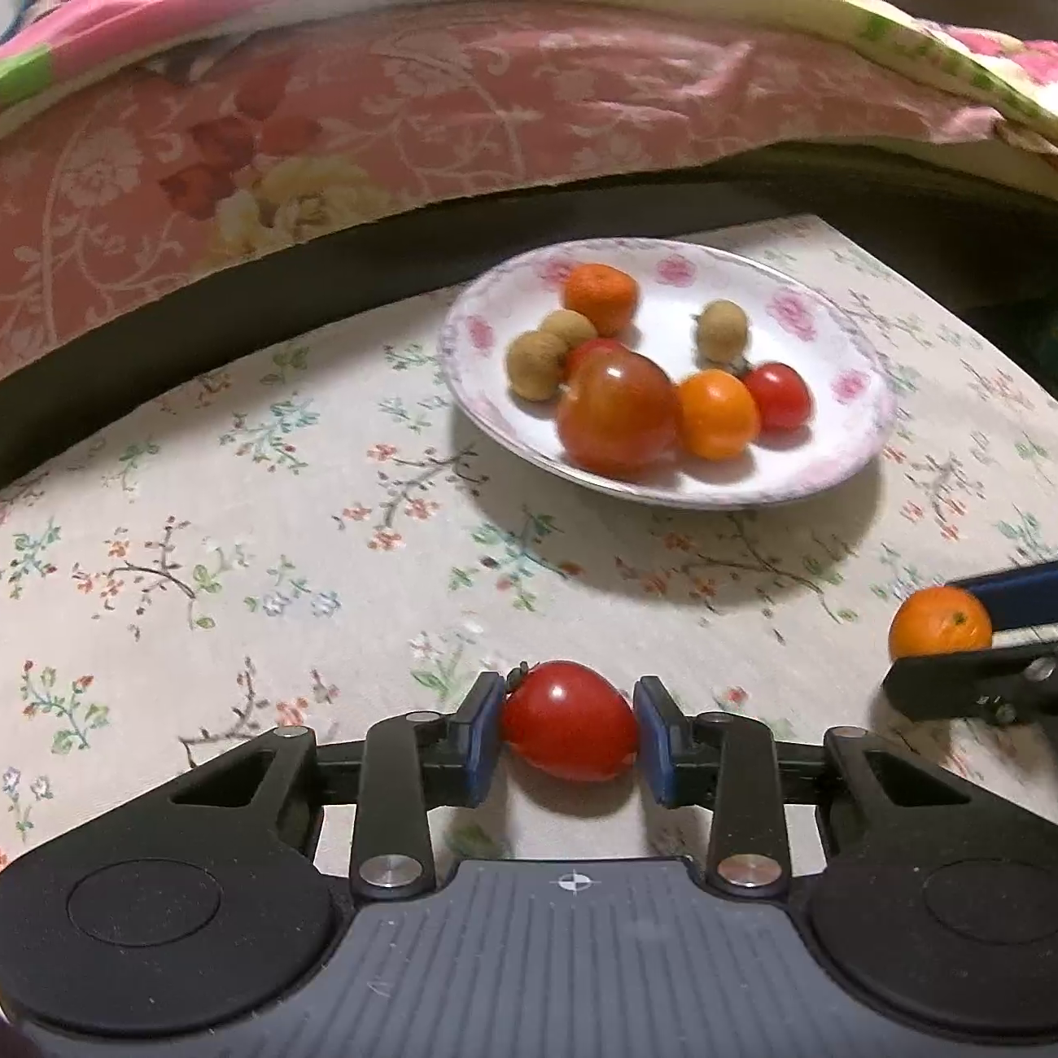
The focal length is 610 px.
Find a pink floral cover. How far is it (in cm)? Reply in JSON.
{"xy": [143, 185], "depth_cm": 18.6}
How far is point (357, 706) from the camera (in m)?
0.17
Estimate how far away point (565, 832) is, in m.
0.15
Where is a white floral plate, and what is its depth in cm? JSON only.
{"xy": [799, 328], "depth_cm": 26.4}
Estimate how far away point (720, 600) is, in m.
0.20
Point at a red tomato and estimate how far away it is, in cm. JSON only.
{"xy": [568, 721], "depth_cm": 13.5}
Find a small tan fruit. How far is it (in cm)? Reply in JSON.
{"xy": [536, 354], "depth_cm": 22.5}
